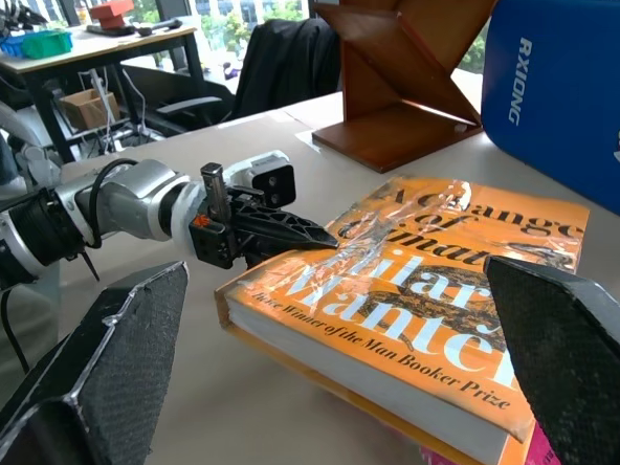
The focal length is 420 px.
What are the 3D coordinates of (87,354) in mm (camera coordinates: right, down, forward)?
(-33, 18, 60)

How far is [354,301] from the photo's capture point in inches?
8.09

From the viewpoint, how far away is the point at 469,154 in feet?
1.686

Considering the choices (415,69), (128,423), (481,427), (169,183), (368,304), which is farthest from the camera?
(415,69)

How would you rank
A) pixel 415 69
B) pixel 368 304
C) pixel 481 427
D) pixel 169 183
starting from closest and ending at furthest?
pixel 481 427 → pixel 368 304 → pixel 169 183 → pixel 415 69

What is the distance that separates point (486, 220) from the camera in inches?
10.28

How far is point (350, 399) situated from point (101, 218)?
0.800 feet

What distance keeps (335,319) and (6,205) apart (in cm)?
28.3

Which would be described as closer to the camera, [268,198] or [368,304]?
[368,304]

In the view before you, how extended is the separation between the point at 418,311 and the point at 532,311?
11.6cm

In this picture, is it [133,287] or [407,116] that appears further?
[407,116]

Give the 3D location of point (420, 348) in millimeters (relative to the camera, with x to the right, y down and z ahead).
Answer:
(47, 49, 177)

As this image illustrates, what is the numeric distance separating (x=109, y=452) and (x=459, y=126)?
0.581 m

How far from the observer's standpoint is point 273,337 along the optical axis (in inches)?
8.08

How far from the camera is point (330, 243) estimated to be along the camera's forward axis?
247mm

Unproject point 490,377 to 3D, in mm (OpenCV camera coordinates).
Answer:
(70, 56, 161)

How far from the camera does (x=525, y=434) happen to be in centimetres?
14.3

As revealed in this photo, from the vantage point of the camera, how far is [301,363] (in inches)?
7.87

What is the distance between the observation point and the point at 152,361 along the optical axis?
0.077 metres

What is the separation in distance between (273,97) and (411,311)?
0.879m

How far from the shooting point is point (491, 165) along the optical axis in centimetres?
48.5

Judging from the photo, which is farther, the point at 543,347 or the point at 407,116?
the point at 407,116

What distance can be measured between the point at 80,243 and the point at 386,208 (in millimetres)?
246
